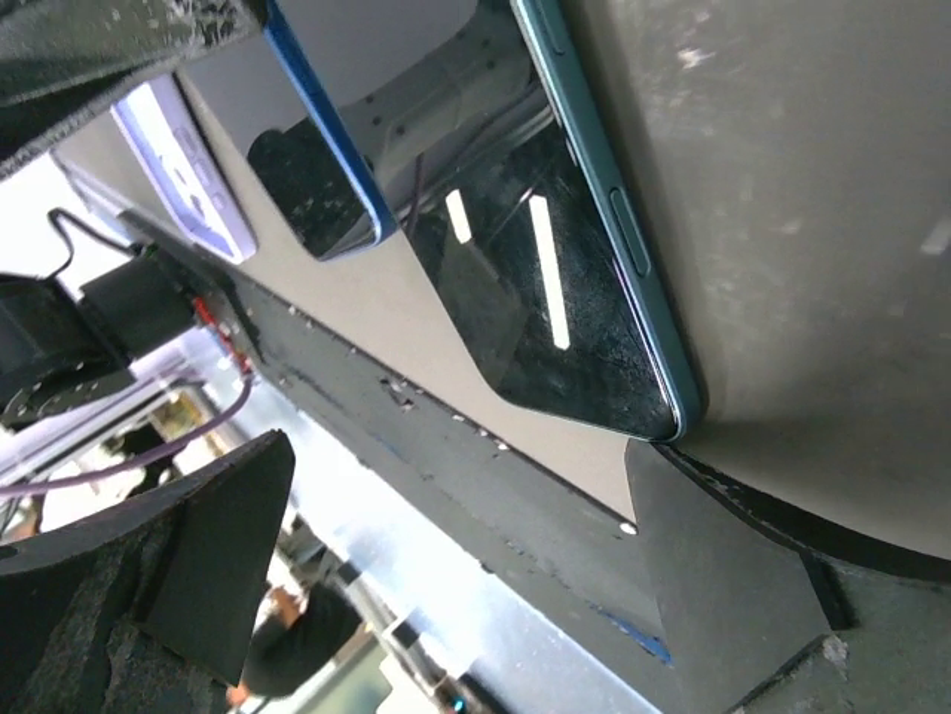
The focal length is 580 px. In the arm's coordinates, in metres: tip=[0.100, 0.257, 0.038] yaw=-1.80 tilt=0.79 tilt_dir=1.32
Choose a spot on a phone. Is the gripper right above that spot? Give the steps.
Phone: at (626, 223)
Going straight down, the gripper lands at: (525, 387)
Gap right in the picture ≈ 0.017 m
Gap up in the picture ≈ 0.062 m
Picture right, in the arm's axes = (cos(yaw), sin(yaw)) = (cos(-1.80), sin(-1.80)) = (-0.227, -0.974)
Picture up, in the arm's axes = (-sin(yaw), cos(yaw)) = (0.974, -0.227)
Move = gap right × picture right + gap up × picture up = 0.017 × (-0.227, -0.974) + 0.062 × (0.974, -0.227) = (0.057, -0.031) m
Target = tip + move = (0.100, 0.257) + (0.057, -0.031) = (0.157, 0.226) m
Length of the move = √(0.057² + (-0.031)²) = 0.065 m
Lined up (within 0.02 m)? 0.065 ≥ 0.02, so no
